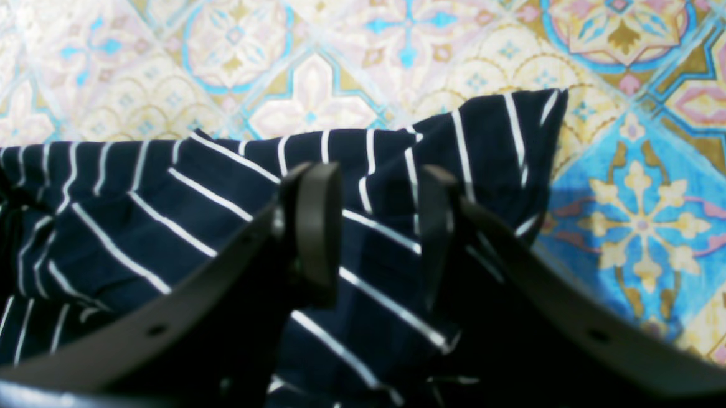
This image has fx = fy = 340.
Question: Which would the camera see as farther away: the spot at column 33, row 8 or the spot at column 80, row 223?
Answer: the spot at column 33, row 8

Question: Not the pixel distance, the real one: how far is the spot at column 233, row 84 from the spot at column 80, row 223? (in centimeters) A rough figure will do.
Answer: approximately 12 cm

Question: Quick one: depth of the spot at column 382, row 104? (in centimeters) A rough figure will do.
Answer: approximately 21 cm

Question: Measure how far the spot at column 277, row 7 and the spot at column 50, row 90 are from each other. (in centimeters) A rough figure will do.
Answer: approximately 19 cm

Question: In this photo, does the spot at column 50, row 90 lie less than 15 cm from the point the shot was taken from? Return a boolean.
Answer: false

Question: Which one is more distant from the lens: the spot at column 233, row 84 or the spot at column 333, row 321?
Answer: the spot at column 233, row 84

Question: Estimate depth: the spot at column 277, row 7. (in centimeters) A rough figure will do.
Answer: approximately 24 cm

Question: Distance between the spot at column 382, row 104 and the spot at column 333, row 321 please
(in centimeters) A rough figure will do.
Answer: approximately 13 cm

